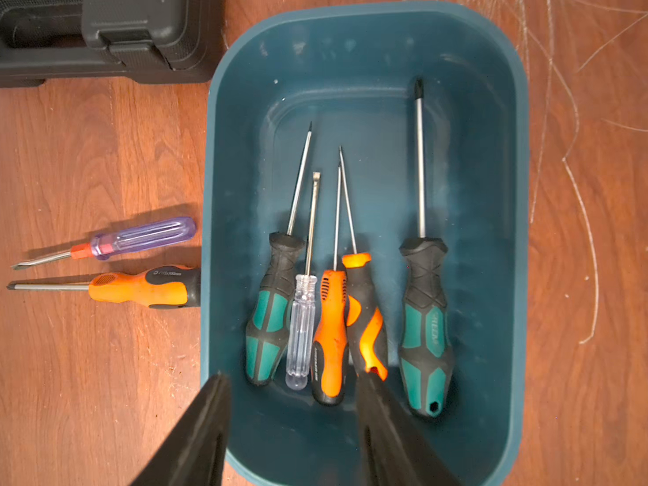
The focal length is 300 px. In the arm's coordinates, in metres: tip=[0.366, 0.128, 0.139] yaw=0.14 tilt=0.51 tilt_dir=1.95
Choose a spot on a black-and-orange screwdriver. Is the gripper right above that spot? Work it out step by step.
Black-and-orange screwdriver: pixel (364, 320)
Going straight down, the gripper lands at: (322, 309)
Gap right in the picture ≈ 0.029 m
Gap up in the picture ≈ -0.004 m
Picture right, in the arm's axes = (cos(yaw), sin(yaw)) = (cos(0.14), sin(0.14)) = (0.990, 0.140)
Picture up, in the arm's axes = (-sin(yaw), cos(yaw)) = (-0.140, 0.990)
Move = gap right * picture right + gap up * picture up = 0.029 * (0.990, 0.140) + (-0.004) * (-0.140, 0.990) = (0.029, 0.000) m
Target = tip + move = (0.366, 0.128) + (0.029, 0.000) = (0.395, 0.128) m
Length of the move = sqrt(0.029^2 + 0.000^2) = 0.029 m
Lined up (within 0.02 m)? 0.029 >= 0.02, so no
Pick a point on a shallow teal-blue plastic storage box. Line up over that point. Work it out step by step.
Shallow teal-blue plastic storage box: pixel (329, 66)
Going straight down, the gripper lands at: (322, 309)
Gap right in the picture ≈ 0.004 m
Gap up in the picture ≈ 0.153 m
Picture right, in the arm's axes = (cos(yaw), sin(yaw)) = (cos(0.14), sin(0.14)) = (0.990, 0.140)
Picture up, in the arm's axes = (-sin(yaw), cos(yaw)) = (-0.140, 0.990)
Move = gap right * picture right + gap up * picture up = 0.004 * (0.990, 0.140) + 0.153 * (-0.140, 0.990) = (-0.017, 0.152) m
Target = tip + move = (0.366, 0.128) + (-0.017, 0.152) = (0.349, 0.280) m
Length of the move = sqrt((-0.017)^2 + 0.152^2) = 0.153 m
Already lined up (within 0.02 m)? 0.153 >= 0.02, so no
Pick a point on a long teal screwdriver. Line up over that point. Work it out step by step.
Long teal screwdriver: pixel (267, 328)
Going straight down, the gripper lands at: (322, 309)
Gap right in the picture ≈ -0.036 m
Gap up in the picture ≈ -0.011 m
Picture right, in the arm's axes = (cos(yaw), sin(yaw)) = (cos(0.14), sin(0.14)) = (0.990, 0.140)
Picture up, in the arm's axes = (-sin(yaw), cos(yaw)) = (-0.140, 0.990)
Move = gap right * picture right + gap up * picture up = -0.036 * (0.990, 0.140) + (-0.011) * (-0.140, 0.990) = (-0.034, -0.016) m
Target = tip + move = (0.366, 0.128) + (-0.034, -0.016) = (0.332, 0.112) m
Length of the move = sqrt((-0.034)^2 + (-0.016)^2) = 0.038 m
Already lined up (within 0.02 m)? 0.038 >= 0.02, so no
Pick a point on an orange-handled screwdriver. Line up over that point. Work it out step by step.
Orange-handled screwdriver: pixel (167, 287)
Going straight down, the gripper lands at: (322, 309)
Gap right in the picture ≈ -0.108 m
Gap up in the picture ≈ 0.012 m
Picture right, in the arm's axes = (cos(yaw), sin(yaw)) = (cos(0.14), sin(0.14)) = (0.990, 0.140)
Picture up, in the arm's axes = (-sin(yaw), cos(yaw)) = (-0.140, 0.990)
Move = gap right * picture right + gap up * picture up = -0.108 * (0.990, 0.140) + 0.012 * (-0.140, 0.990) = (-0.109, -0.003) m
Target = tip + move = (0.366, 0.128) + (-0.109, -0.003) = (0.257, 0.125) m
Length of the move = sqrt((-0.109)^2 + (-0.003)^2) = 0.109 m
Already lined up (within 0.02 m)? 0.109 >= 0.02, so no
